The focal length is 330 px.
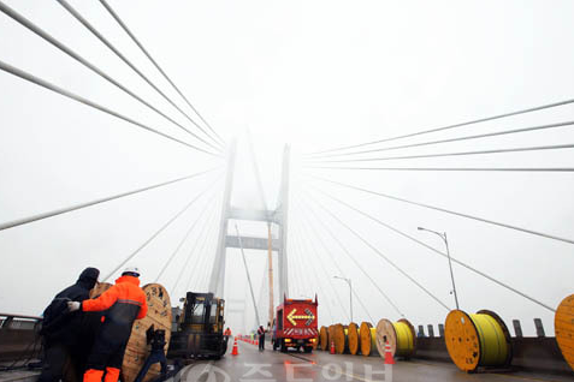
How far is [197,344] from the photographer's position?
44.3ft

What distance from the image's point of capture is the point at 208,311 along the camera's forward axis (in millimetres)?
15093

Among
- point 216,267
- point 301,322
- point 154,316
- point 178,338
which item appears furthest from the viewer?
point 216,267

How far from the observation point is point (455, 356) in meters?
8.96

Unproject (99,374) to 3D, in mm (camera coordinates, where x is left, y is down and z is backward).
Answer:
(2237, 2185, -4023)

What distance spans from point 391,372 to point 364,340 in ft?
27.0

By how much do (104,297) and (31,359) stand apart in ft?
32.3

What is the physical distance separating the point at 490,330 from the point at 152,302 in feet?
26.8

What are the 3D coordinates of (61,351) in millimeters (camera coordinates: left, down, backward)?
(2870, 2047, -4297)

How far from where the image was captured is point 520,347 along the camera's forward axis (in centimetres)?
871

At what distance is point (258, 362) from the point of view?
40.9 ft

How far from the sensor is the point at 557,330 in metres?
6.25

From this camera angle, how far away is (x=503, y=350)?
849 centimetres

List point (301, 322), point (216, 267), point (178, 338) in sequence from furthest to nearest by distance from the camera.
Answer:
point (216, 267), point (301, 322), point (178, 338)

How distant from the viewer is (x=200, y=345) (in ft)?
44.8

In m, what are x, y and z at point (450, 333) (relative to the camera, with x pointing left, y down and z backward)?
(-4.52, 3.94, -9.27)

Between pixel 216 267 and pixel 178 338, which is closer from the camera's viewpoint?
pixel 178 338

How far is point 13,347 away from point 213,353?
6663 mm

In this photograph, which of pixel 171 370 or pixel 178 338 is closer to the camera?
pixel 171 370

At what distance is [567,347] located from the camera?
20.0 ft

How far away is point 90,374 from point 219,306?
12.0 meters

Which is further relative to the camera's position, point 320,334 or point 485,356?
point 320,334

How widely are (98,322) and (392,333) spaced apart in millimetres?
11194
